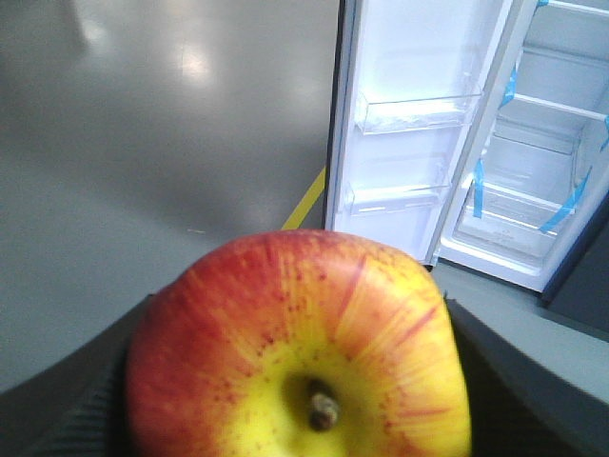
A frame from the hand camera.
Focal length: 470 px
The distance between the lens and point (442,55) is 104.7 cm.
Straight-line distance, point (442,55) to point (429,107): 11.4 cm.
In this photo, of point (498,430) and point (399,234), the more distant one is point (399,234).
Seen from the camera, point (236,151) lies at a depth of 211.5 cm.
